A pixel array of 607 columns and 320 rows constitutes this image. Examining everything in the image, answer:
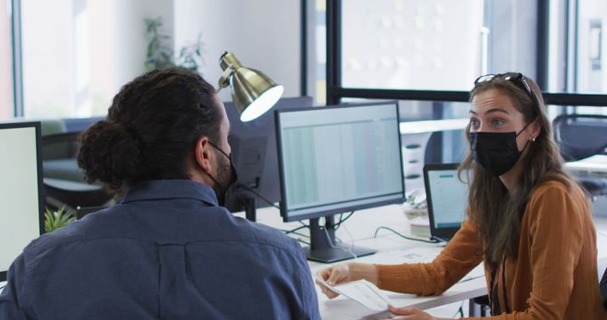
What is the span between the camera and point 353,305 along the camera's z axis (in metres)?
2.16

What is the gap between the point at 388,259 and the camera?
2.66 metres

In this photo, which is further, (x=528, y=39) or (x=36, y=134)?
(x=528, y=39)

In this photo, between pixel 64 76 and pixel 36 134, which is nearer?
pixel 36 134

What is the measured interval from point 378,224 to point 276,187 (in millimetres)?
413

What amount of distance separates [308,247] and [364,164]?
308 millimetres

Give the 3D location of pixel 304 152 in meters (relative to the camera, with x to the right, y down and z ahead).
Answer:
(0.00, -0.02, 2.58)

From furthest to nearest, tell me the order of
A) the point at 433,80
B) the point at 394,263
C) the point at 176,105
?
the point at 433,80 > the point at 394,263 > the point at 176,105

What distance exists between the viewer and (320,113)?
2.62 metres

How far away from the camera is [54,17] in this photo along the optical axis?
677 cm

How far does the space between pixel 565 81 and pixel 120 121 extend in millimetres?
4868

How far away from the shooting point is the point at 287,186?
254 centimetres

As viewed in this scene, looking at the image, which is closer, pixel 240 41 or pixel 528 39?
pixel 528 39

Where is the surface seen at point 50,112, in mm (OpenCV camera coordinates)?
(-1911, -362, 6823)

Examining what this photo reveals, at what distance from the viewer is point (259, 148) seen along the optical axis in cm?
292

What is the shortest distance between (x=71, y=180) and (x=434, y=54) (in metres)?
2.23

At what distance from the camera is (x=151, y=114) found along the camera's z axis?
1.44m

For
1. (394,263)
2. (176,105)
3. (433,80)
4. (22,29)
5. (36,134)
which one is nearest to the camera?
(176,105)

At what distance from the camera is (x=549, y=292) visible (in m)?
1.93

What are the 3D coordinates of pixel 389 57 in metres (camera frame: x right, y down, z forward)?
(0.48, -0.57, 5.11)

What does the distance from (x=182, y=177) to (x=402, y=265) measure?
1.01m

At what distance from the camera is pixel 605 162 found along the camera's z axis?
15.7 feet

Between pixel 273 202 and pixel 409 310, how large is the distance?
1052mm
